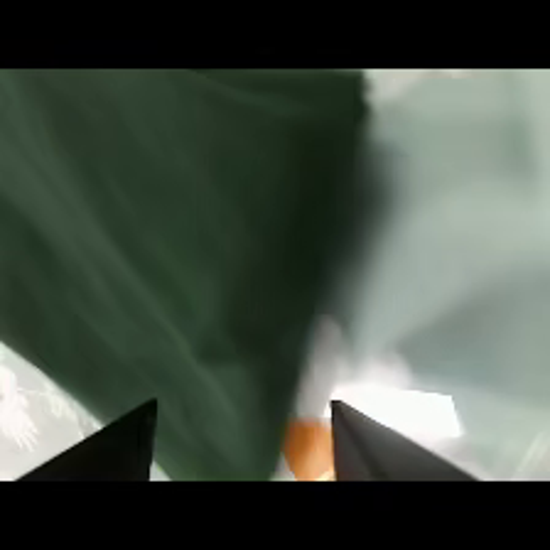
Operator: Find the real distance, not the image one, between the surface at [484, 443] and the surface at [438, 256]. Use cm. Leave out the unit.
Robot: 5.7
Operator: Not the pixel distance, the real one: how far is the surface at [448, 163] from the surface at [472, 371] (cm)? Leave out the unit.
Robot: 5.7
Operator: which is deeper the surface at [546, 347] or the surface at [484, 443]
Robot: surface at [484, 443]
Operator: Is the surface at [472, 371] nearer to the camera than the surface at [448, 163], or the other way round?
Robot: surface at [448, 163]
